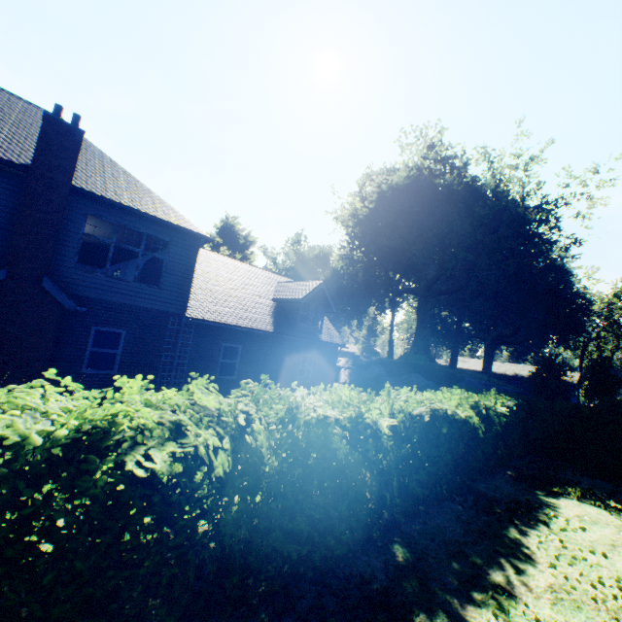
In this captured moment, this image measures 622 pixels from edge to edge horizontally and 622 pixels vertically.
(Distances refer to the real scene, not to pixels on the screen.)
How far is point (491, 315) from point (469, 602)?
5162 cm

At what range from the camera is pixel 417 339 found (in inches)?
1762

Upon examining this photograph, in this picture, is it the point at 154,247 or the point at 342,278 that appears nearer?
the point at 154,247

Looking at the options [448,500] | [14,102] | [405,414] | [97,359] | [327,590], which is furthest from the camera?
[14,102]

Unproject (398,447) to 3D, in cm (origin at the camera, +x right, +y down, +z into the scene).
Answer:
(176, 273, 623)

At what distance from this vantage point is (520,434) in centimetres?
1332

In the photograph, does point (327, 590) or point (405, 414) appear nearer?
point (327, 590)

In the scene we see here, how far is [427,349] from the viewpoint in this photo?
44188 mm

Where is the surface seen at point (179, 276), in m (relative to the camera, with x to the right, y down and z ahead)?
(-5.39, -1.41, 12.72)

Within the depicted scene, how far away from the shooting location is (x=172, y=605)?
312 cm

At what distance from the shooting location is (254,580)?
381 centimetres

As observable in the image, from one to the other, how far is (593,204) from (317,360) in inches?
1151

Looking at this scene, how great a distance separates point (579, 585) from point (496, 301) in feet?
153

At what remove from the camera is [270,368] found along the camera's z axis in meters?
16.1

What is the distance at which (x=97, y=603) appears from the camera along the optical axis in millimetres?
2686

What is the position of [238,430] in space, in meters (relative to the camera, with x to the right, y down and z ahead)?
(-0.95, 1.56, 4.07)

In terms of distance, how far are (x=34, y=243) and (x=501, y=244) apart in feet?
130

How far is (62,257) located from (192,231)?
438 centimetres

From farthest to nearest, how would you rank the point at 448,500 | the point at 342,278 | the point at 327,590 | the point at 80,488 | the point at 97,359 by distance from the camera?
the point at 342,278 > the point at 97,359 > the point at 448,500 > the point at 327,590 > the point at 80,488

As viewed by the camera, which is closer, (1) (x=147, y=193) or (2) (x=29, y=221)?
(2) (x=29, y=221)

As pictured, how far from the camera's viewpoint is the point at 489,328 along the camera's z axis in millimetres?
49656

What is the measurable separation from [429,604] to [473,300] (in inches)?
1795

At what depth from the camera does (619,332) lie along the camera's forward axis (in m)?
55.7
